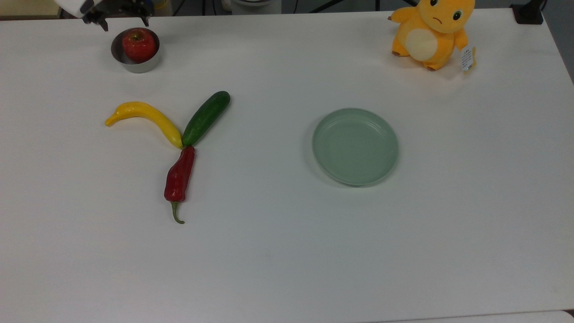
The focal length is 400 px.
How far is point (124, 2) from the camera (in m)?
0.816
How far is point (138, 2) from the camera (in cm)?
84.7
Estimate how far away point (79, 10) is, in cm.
72.8
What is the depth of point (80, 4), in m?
0.724
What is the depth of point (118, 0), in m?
0.794
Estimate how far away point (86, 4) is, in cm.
73.4
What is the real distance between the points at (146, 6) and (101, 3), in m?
0.099
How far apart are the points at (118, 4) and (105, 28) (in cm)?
13.5
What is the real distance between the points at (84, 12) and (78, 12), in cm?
1.6
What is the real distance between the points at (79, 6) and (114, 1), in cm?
8.0
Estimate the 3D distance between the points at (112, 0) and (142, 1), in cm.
7.1
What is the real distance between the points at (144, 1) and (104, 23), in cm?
13.7
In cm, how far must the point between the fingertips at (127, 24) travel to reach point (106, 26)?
4.5
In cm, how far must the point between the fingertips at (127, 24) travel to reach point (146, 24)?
4.8
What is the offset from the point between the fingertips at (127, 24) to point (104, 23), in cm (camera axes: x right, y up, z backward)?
-4.2, -0.4, 2.2
